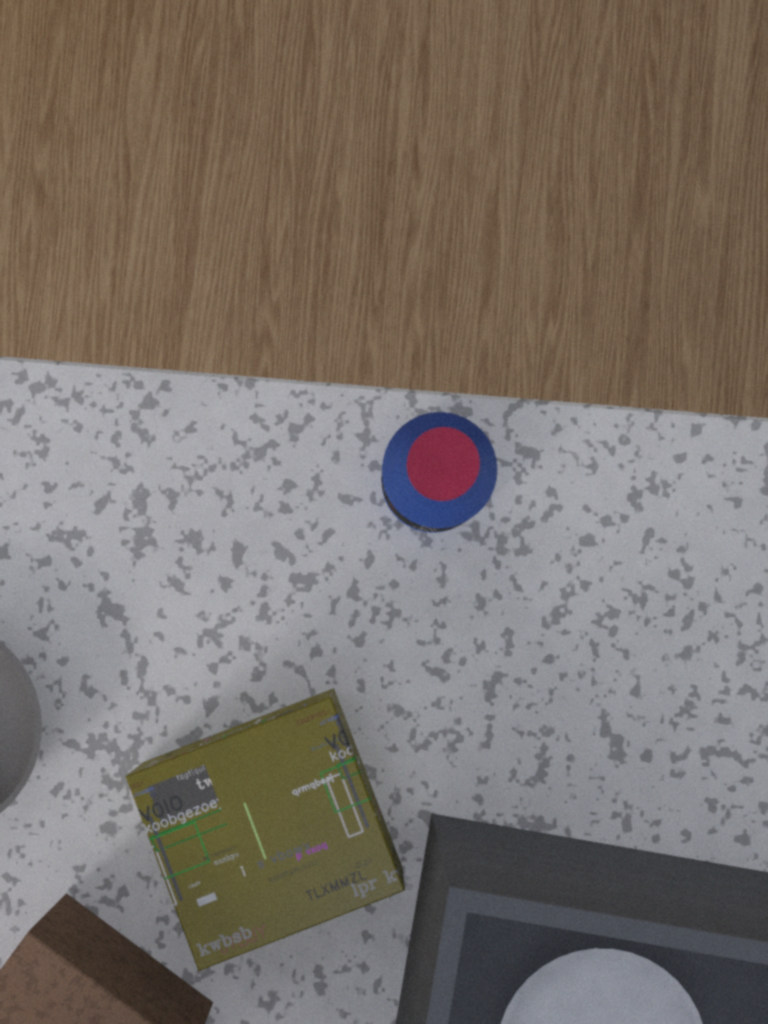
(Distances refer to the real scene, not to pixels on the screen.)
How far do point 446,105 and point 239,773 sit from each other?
0.88 meters

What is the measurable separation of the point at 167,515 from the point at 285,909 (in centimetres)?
19.6

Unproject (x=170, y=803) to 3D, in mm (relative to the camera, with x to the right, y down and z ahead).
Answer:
(-95, 130, 652)

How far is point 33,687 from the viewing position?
68.1 cm

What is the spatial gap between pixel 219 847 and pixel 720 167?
0.94 m

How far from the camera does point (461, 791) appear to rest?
0.70 m

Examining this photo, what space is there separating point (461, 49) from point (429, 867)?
931mm

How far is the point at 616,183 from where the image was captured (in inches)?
53.69

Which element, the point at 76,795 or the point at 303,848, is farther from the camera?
the point at 76,795

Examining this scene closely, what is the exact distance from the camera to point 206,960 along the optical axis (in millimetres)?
648

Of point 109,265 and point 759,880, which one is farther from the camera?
point 109,265

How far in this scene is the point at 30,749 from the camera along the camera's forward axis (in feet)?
2.25

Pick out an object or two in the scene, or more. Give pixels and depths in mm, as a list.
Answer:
- bottle [438,472]: 603 mm

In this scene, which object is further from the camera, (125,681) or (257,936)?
(125,681)

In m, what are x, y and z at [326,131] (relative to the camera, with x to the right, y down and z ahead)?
(-0.054, -0.356, 1.364)

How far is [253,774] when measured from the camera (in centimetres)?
65.2

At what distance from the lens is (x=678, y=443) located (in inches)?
28.11

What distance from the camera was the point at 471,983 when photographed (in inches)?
27.48
